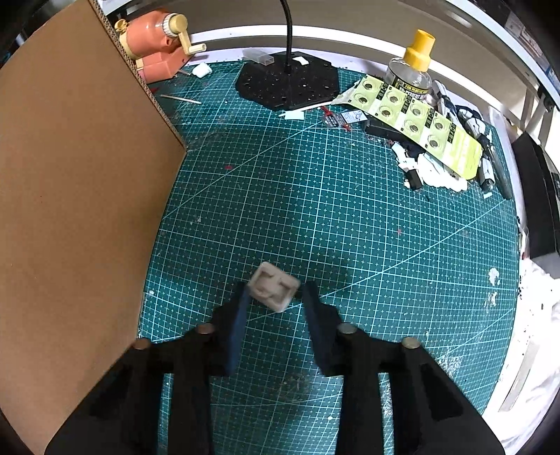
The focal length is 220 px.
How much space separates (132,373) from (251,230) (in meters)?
0.111

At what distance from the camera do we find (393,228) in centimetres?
13.1

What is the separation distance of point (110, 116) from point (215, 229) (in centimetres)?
10.2

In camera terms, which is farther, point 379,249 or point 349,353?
point 379,249

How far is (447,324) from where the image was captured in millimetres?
110

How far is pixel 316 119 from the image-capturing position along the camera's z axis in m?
0.157

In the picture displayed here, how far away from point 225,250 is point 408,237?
0.126m

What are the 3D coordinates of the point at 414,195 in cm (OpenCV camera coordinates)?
(10.3, -2.8, 13.4)

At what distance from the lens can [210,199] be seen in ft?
0.494

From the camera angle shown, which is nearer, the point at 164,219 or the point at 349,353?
the point at 349,353

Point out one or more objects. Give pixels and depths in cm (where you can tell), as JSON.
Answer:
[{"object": "battery card", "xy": [419, 123], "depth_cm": 13.4}, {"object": "yellow-capped bottle", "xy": [412, 68]}, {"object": "green cutting mat", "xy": [331, 210], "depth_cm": 13.9}, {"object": "pink sharpener", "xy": [158, 45]}]

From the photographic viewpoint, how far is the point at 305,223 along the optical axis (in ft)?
0.456

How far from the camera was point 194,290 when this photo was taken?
137mm

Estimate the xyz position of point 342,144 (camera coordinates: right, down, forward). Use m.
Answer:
(0.051, -0.068, 0.149)

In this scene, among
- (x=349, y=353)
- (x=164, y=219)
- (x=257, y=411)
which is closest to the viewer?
(x=349, y=353)

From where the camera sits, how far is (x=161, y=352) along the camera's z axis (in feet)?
0.202

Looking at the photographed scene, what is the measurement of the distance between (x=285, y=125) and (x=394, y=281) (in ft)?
0.464

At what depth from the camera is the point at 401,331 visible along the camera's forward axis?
115 millimetres
